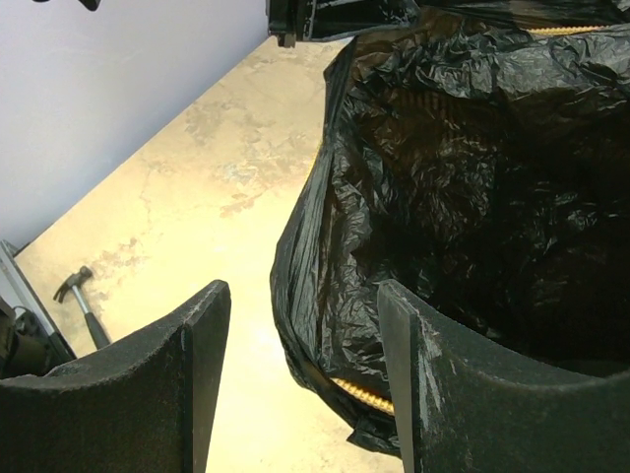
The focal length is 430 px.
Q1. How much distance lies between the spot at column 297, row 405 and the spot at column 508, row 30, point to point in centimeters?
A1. 40.9 cm

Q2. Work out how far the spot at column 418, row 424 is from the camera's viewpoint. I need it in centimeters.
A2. 9.7 cm

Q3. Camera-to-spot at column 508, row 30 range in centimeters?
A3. 27.5 cm

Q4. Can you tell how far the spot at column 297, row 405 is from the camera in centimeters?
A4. 48.1 cm

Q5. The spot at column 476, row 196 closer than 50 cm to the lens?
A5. yes

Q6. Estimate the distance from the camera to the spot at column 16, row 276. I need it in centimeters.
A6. 70.2 cm

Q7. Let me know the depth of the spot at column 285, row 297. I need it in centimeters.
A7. 21.2 cm

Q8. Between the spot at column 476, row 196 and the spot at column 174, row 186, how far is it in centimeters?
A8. 57.0 cm

